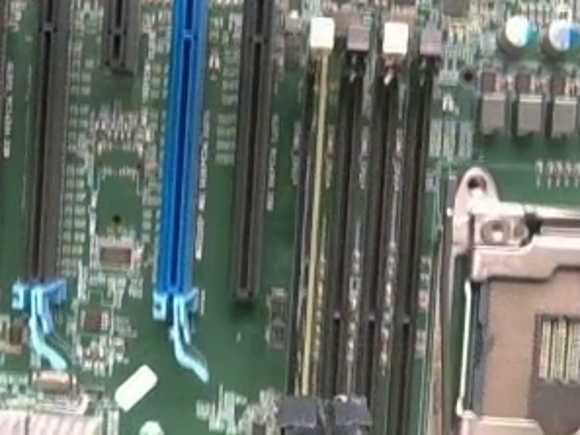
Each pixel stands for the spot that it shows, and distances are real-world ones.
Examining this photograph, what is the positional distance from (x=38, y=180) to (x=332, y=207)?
8.8 centimetres

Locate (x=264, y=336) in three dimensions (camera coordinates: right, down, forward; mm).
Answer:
(-8, 36, 235)

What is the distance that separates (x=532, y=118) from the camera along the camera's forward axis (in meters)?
0.224

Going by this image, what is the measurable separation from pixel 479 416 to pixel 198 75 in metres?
0.131

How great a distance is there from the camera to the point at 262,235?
0.230 meters

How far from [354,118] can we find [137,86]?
6.6 cm

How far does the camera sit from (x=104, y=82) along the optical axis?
0.230 meters

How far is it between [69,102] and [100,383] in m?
0.086

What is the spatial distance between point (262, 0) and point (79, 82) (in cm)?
6.1

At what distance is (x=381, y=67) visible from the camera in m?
0.224

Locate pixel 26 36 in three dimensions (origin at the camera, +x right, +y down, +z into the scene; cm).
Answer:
(-8.0, -5.5, 22.9)

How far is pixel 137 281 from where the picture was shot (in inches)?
9.22

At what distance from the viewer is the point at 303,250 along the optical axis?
0.759 feet

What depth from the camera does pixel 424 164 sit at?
229 millimetres

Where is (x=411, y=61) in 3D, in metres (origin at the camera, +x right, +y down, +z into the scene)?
(0.035, -0.046, 0.224)

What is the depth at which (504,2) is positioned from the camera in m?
0.228

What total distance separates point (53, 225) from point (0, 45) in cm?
5.6

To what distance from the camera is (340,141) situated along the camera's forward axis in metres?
0.228
